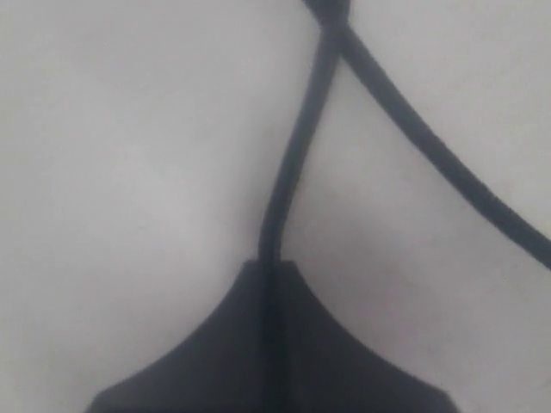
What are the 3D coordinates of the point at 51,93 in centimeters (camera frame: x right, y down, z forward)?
(-7.0, -3.0, 13.5)

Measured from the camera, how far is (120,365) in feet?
0.43

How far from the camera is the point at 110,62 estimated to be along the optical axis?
0.442 feet

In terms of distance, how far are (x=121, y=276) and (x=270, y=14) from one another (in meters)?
0.09

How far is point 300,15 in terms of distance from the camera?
0.437ft

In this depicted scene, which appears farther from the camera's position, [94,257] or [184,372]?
[94,257]

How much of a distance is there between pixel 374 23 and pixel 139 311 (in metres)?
0.12

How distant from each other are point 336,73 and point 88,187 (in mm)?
85

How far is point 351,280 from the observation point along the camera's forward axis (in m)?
0.13

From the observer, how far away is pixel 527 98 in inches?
5.09

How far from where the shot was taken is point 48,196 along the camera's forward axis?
0.437 ft

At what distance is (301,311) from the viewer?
8.7cm

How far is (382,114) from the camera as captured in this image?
132 millimetres

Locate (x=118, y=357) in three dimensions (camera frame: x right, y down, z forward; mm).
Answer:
(-47, 52, 130)

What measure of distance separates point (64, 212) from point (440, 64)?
0.12 m

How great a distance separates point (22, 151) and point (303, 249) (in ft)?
0.31

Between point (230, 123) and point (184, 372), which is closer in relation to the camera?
point (184, 372)

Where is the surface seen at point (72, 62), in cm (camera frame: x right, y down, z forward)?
(-6.4, -4.0, 13.5)

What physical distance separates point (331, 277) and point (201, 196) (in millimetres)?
47

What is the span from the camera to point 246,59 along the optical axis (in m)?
0.13

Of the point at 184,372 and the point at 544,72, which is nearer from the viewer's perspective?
the point at 184,372
